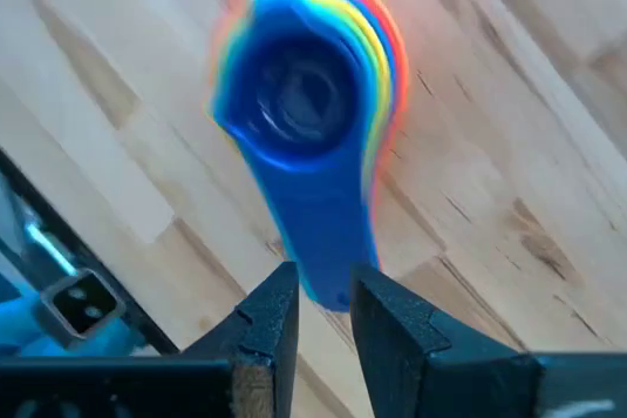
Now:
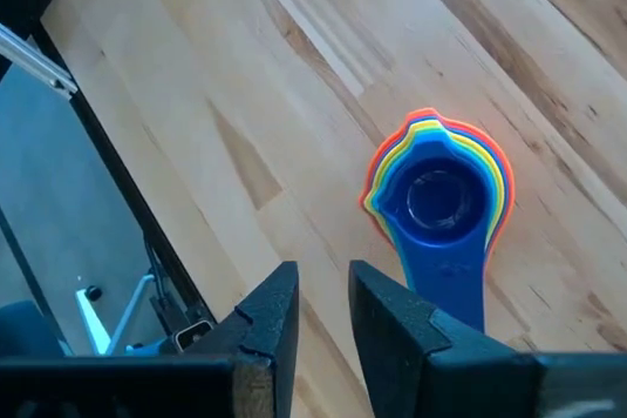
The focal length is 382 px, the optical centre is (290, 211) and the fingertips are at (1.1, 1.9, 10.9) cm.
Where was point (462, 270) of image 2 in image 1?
[337, 196]
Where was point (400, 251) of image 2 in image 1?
[257, 178]
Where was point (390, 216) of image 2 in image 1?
[237, 131]
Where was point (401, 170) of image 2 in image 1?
[242, 60]
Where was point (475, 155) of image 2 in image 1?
[341, 23]
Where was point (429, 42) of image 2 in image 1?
out of view
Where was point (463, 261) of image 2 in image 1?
[337, 183]
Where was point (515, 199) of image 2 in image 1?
[414, 79]
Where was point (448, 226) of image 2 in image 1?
[315, 134]
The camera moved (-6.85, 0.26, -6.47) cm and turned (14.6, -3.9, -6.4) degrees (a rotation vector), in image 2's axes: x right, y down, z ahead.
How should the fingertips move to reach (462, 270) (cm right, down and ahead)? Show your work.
Match in image 1: (337, 196)
Lens distortion: small
With the camera's turn undone = (337, 196) rotated by (-14.6, 3.9, 6.4) degrees = (361, 302)
Parallax in x = 361 - 462 = -101 px
Pixels from centre = 361 - 290 = 71 px
Depth = (focal length * move right - pixels from centre * move ahead) / parallax = (382 * (-6.85) - 71 * (-6.47)) / (-101) = (-2616.7 - (-459.37)) / (-101) = -2157.33 / (-101) = 21.4 cm
Right of the camera = (x - centre x) * depth / focal length = (462 - 290) * 21.4 / 382 = 9.6 cm
Down from the camera = (y - centre y) * depth / focal length = (270 - 211) * 21.4 / 382 = 3.3 cm
Offset = (right, down, depth) - fingertips = (9.6, 3.3, 21.4) - (1.1, 1.9, 10.9) = (8.5, 1.4, 10.5) cm
Would closing now pinch that exact spot? no
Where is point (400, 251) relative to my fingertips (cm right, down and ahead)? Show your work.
Match in image 1: (257, 178)
Lens distortion: small
With the camera's turn undone = (257, 178) rotated by (-14.6, 3.9, 6.4) degrees = (281, 274)
Parallax in x = 281 - 400 = -119 px
Pixels from centre = 281 - 290 = -9 px
Depth = (focal length * move right - pixels from centre * move ahead) / parallax = (382 * (-6.85) - (-9) * (-6.47)) / (-119) = (-2616.7 - 58.23) / (-119) = -2674.93 / (-119) = 22.5 cm
Right of the camera = (x - centre x) * depth / focal length = (400 - 290) * 22.5 / 382 = 6.5 cm
Down from the camera = (y - centre y) * depth / focal length = (251 - 211) * 22.5 / 382 = 2.4 cm
Offset = (right, down, depth) - fingertips = (6.5, 2.4, 22.5) - (1.1, 1.9, 10.9) = (5.4, 0.5, 11.6) cm
Would closing now pinch that exact spot? no
